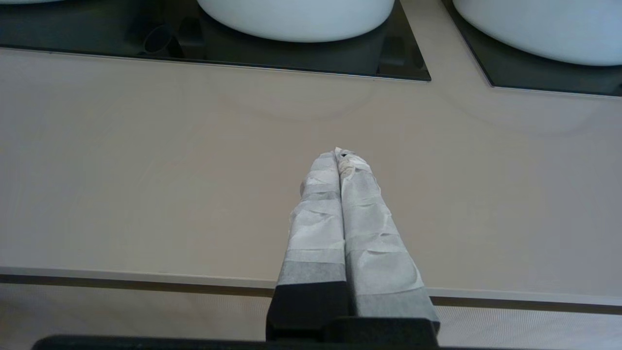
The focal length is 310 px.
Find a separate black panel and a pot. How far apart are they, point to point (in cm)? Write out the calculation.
Separate black panel: pixel (549, 80), depth: about 41.5 cm
Pot: pixel (296, 17), depth: about 39.0 cm
Offset in the image plane: about 34.6 cm
Depth offset = 41.5 - 39.0 = 2.5 cm
Total distance = sqrt(offset in the image plane^2 + depth offset^2) = sqrt(34.6^2 + 2.5^2) = 34.7 cm
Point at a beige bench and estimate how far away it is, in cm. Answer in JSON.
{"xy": [146, 160], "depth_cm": 29.1}
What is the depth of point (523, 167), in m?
0.318
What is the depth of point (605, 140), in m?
0.353
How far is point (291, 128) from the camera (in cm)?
33.0
